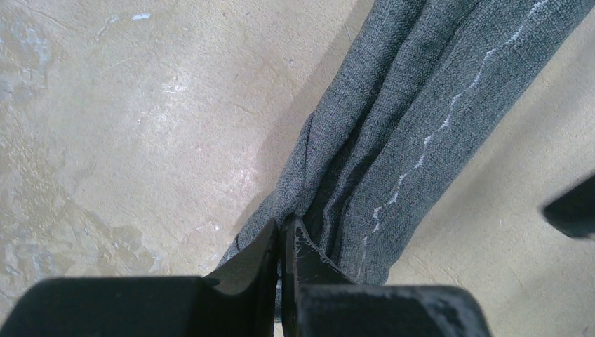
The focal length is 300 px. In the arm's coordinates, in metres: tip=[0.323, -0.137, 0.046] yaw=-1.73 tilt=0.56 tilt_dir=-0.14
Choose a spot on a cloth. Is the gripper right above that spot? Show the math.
Cloth: at (447, 57)
Going straight down, the gripper lands at: (289, 197)
Offset right in the picture ≈ 0.076 m
Offset up in the picture ≈ 0.078 m
Picture right, in the arm's axes = (cos(yaw), sin(yaw)) = (cos(-1.73), sin(-1.73)) = (-0.159, -0.987)
Picture up, in the arm's axes = (-sin(yaw), cos(yaw)) = (0.987, -0.159)
Move = offset right × picture right + offset up × picture up = 0.076 × (-0.159, -0.987) + 0.078 × (0.987, -0.159) = (0.065, -0.087) m
Goal = tip + move = (0.323, -0.137) + (0.065, -0.087) = (0.388, -0.224) m
Distance to move = √(0.065² + (-0.087)²) = 0.109 m
Lined up (within 0.02 m)? 0.109 ≥ 0.02, so no
